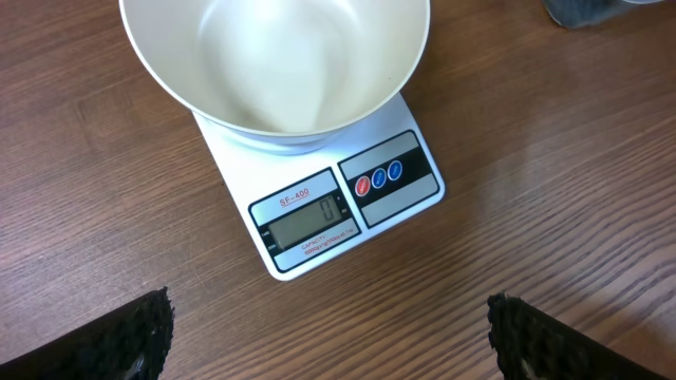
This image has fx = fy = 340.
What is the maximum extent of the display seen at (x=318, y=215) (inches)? 2.0 in
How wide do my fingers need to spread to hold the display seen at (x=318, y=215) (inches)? 0.8 in
